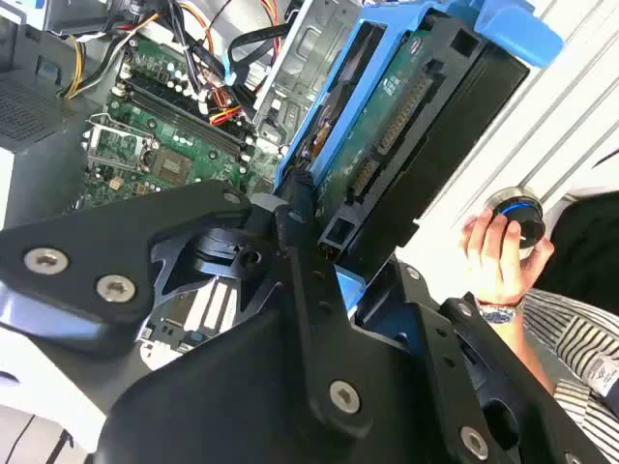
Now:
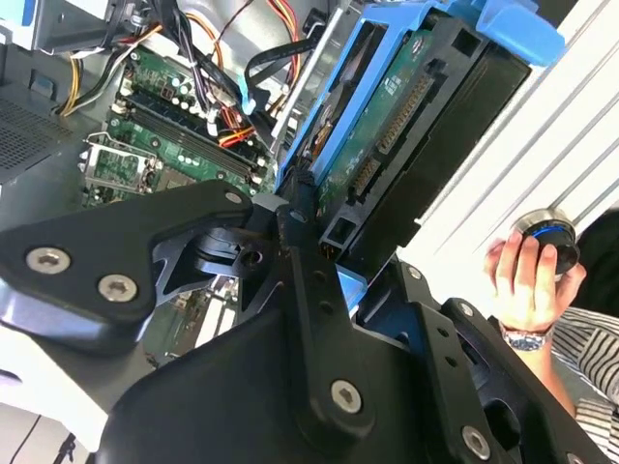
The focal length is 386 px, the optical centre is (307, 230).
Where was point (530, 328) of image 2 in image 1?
[501, 301]
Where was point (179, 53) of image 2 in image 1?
[173, 40]
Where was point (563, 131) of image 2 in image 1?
[528, 114]
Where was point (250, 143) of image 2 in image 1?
[239, 123]
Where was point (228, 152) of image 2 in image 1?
[219, 131]
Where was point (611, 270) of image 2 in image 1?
[587, 253]
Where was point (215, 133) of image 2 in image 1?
[205, 112]
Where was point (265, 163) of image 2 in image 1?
[253, 142]
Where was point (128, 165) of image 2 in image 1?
[127, 145]
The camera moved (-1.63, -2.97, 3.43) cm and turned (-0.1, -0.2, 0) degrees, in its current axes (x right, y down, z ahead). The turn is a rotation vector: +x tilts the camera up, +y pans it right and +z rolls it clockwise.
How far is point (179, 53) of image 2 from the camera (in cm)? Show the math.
In image 1: (173, 40)
Lens distortion: small
With the camera's turn undone = (173, 40) rotated by (0.1, 0.2, 0) degrees = (174, 39)
Shift in y = 39 - 53 = -14 px
Pixels from centre = 39 - 230 = -191 px
Depth = (focal length * move down - pixels from centre * move ahead) / shift = (386 * (-2.97) - (-191) * 3.43) / (-14) = (-1146.42 - (-655.13)) / (-14) = -491.29 / (-14) = 35.1 cm
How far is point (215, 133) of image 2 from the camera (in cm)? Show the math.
In image 1: (205, 112)
Lens distortion: small
With the camera's turn undone = (205, 112) rotated by (0.1, 0.2, 0) degrees = (206, 111)
Shift in y = 111 - 133 = -22 px
Pixels from centre = 111 - 230 = -119 px
Depth = (focal length * move down - pixels from centre * move ahead) / shift = (386 * (-2.97) - (-119) * 3.43) / (-22) = (-1146.42 - (-408.17)) / (-22) = -738.25 / (-22) = 33.6 cm
